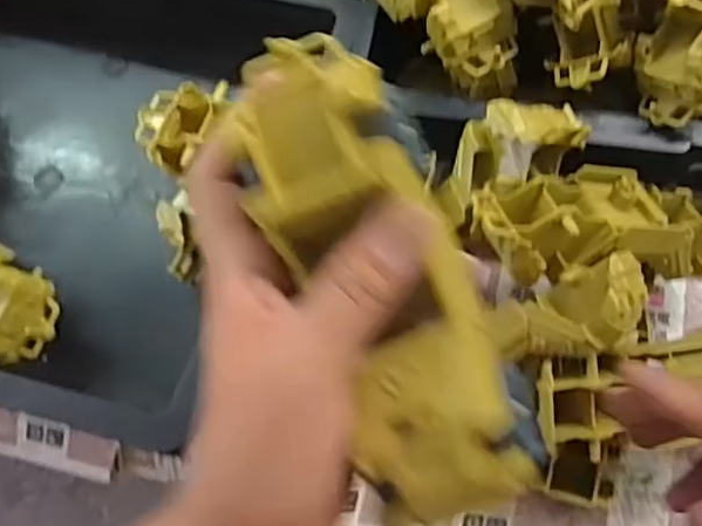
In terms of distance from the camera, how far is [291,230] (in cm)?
24.0

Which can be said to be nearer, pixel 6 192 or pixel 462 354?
pixel 462 354

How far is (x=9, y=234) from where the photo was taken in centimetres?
59.5

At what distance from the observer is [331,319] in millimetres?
232

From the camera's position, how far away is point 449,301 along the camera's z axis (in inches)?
9.86

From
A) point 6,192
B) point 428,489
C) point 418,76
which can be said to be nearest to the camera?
point 428,489

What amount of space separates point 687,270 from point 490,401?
23.5 cm

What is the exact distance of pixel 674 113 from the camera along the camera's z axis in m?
0.398

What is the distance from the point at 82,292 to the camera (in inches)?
23.32

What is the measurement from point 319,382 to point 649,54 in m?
0.292

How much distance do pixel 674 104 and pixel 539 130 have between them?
9.7cm

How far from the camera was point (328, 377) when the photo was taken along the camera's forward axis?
0.775 feet

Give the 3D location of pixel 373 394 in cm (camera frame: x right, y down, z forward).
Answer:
(1.0, 4.3, 24.4)

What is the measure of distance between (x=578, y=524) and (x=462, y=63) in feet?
0.965

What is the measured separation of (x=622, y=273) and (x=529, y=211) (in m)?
0.066

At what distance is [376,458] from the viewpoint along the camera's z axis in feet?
0.785

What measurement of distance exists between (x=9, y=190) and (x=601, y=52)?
1.496 ft

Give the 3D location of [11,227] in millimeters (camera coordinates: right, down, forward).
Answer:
(-242, -29, 597)

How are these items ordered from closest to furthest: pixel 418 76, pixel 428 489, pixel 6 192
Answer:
pixel 428 489
pixel 418 76
pixel 6 192

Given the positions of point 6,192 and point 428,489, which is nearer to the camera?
point 428,489

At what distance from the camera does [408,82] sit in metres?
0.501

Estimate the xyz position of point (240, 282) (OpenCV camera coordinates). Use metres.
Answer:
(-0.034, 0.006, 0.254)
